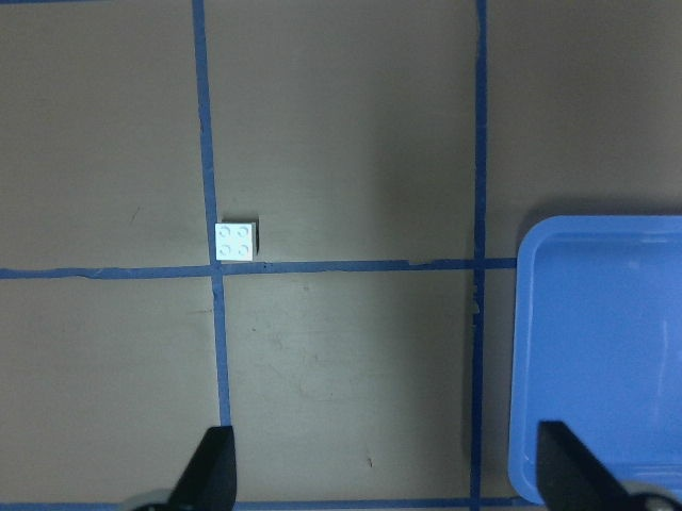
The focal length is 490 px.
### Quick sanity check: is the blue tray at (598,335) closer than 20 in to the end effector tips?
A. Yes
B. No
A

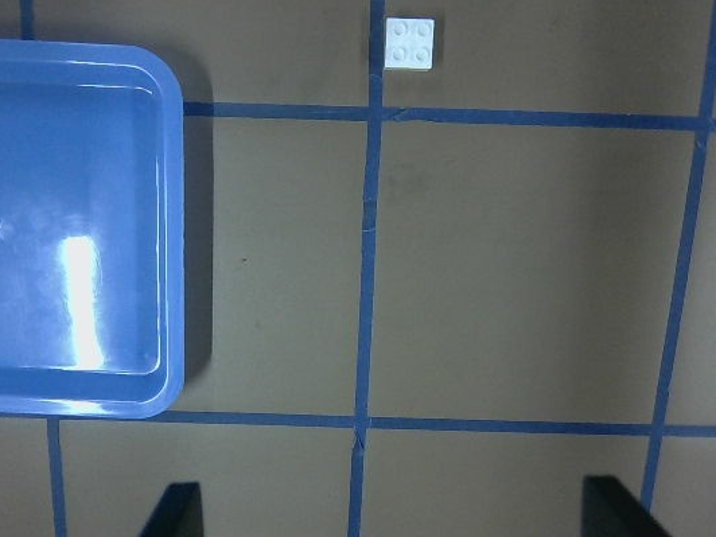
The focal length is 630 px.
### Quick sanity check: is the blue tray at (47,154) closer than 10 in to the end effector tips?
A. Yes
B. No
B

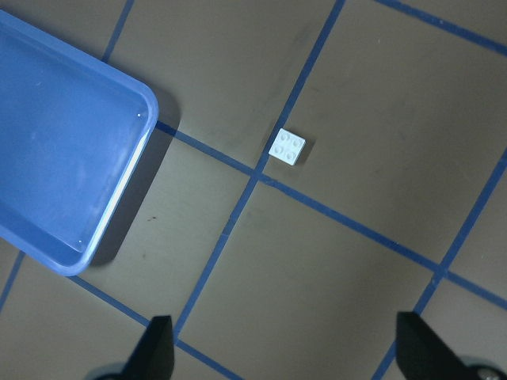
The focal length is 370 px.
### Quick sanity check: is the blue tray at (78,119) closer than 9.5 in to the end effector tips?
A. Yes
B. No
B

